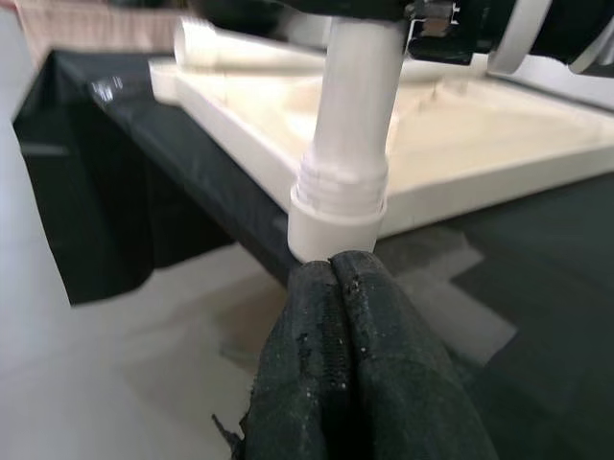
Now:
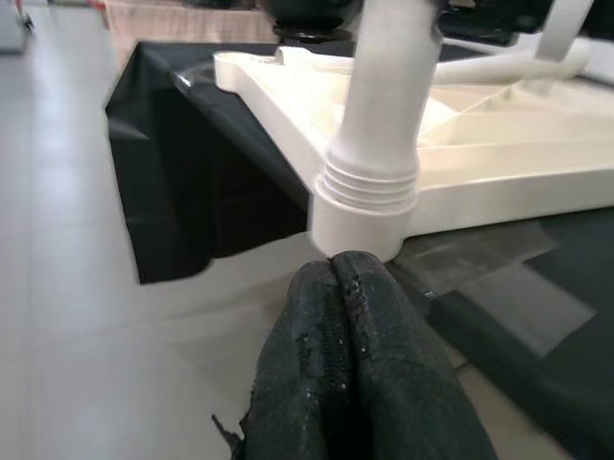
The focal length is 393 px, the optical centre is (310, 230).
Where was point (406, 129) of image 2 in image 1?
moved
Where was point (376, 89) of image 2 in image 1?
moved
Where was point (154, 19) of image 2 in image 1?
[76, 21]
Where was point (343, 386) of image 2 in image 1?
on the gripper
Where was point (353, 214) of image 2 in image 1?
moved
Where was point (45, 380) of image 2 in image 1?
out of view
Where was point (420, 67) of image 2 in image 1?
moved
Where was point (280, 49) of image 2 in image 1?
moved
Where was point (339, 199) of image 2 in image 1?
moved
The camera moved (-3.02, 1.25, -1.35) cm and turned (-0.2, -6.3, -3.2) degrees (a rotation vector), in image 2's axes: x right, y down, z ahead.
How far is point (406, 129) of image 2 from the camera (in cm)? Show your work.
Match in image 1: it moved, so can't triangulate
Depth: about 20.2 cm
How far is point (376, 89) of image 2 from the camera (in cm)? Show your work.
Match in image 1: it moved, so can't triangulate
Depth: about 19.1 cm
